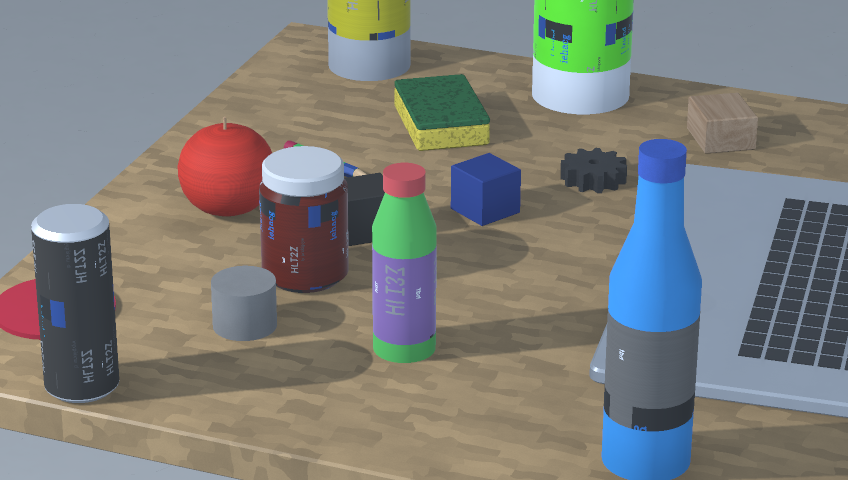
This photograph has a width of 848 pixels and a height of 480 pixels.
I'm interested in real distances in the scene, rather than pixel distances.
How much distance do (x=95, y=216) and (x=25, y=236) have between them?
2371 mm

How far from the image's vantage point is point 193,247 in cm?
187.2

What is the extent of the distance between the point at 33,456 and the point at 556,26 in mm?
1524

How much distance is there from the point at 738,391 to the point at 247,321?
1.183 ft

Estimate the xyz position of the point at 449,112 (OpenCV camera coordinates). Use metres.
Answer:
(0.022, -0.110, 2.041)

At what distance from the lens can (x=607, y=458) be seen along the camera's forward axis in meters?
1.585

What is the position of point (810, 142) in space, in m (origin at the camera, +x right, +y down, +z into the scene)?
(0.335, -0.085, 2.051)

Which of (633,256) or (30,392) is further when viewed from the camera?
(30,392)

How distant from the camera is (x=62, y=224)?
5.287 ft

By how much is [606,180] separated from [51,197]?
7.425 ft

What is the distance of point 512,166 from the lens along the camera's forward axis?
6.275 ft

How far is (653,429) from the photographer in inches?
61.20

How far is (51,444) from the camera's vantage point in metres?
3.377

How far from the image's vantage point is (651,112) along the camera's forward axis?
2.106 meters

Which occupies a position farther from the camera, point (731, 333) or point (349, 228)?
point (349, 228)

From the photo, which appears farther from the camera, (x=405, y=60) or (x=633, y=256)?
(x=405, y=60)

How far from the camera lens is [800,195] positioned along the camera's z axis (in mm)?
1931
